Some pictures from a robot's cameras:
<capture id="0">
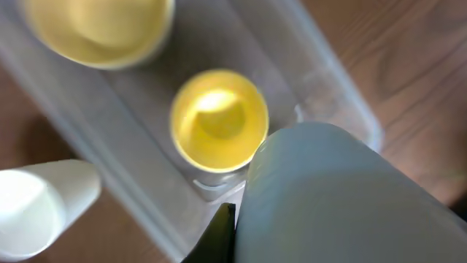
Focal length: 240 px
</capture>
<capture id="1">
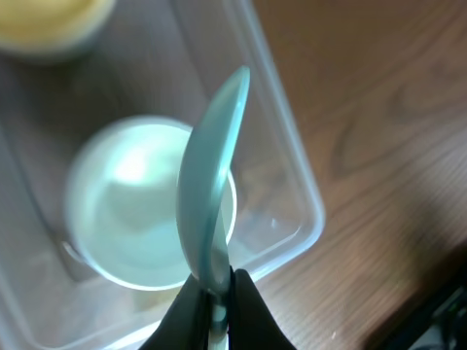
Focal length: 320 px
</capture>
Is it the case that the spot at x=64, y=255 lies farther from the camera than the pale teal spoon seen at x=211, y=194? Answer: Yes.
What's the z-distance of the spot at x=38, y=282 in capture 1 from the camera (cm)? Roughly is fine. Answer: 23 centimetres.
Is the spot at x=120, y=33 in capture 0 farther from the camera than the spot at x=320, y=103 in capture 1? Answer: No.
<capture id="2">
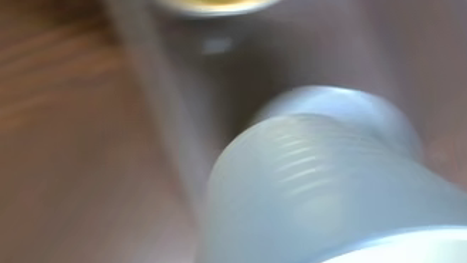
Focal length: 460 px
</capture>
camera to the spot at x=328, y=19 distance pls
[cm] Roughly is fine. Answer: 35 centimetres.
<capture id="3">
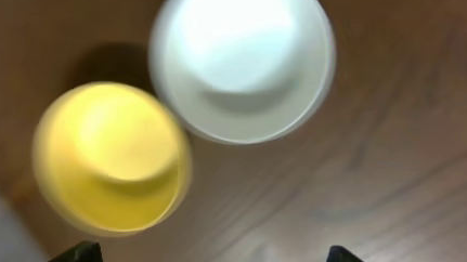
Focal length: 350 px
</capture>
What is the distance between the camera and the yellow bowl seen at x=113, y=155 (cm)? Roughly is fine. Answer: 30 centimetres.
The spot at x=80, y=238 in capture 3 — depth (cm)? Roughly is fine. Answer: 32 centimetres.
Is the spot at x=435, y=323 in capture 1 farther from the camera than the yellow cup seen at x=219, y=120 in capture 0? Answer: Yes.
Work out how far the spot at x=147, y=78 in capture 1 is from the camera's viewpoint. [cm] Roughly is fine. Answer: 26 centimetres.
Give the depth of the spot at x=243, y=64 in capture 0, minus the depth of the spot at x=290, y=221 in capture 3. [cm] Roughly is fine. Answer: -4 centimetres.
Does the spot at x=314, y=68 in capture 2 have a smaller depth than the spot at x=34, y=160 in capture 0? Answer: No.
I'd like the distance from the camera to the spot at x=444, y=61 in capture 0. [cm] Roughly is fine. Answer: 27 centimetres.
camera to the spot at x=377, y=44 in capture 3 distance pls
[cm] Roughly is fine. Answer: 27 centimetres.
